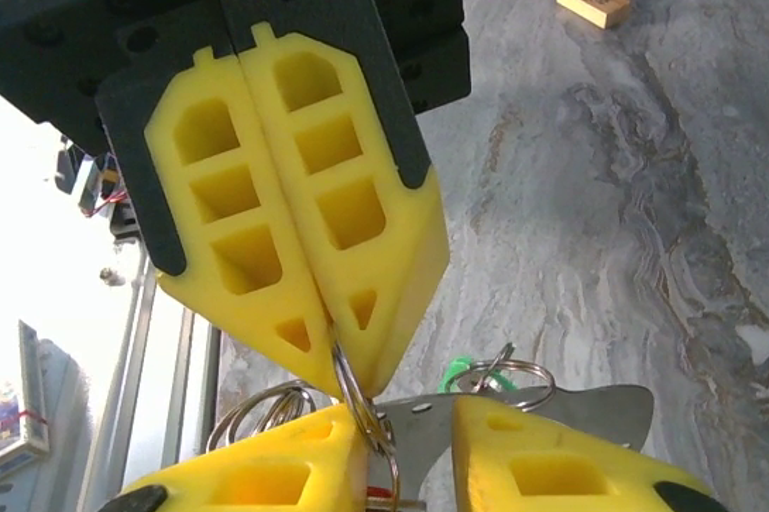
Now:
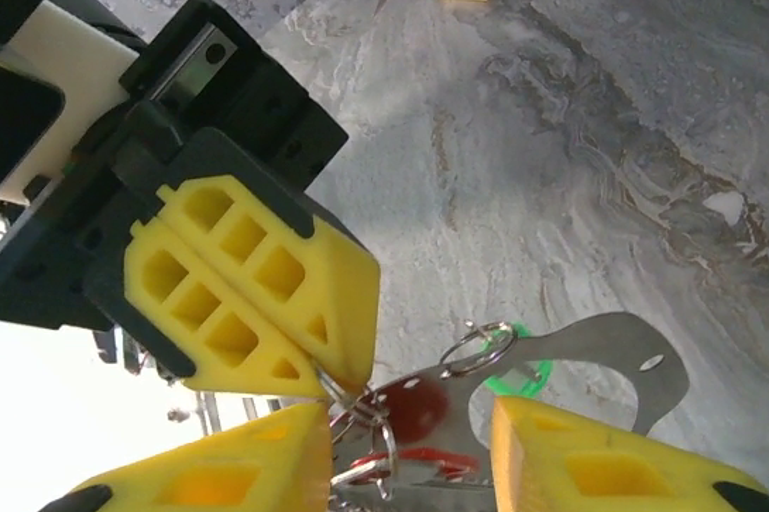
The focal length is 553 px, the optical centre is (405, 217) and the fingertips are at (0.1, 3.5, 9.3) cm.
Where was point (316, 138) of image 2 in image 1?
[440, 75]
